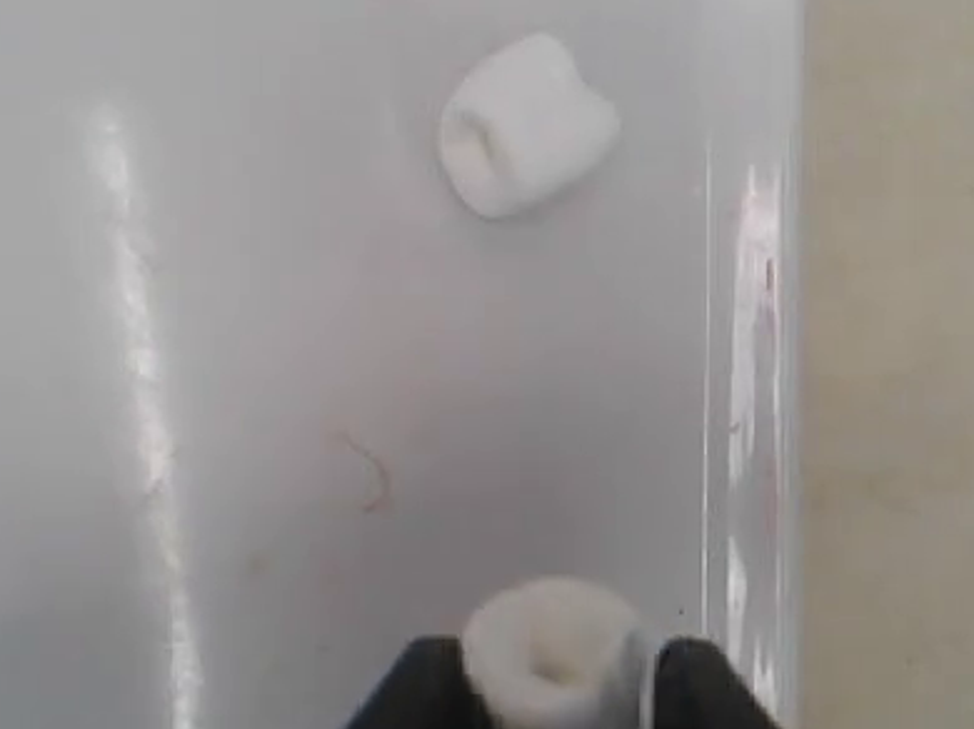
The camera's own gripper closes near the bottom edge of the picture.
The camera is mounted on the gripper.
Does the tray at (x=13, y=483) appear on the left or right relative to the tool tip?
left

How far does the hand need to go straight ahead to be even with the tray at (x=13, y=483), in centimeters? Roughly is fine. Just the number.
4

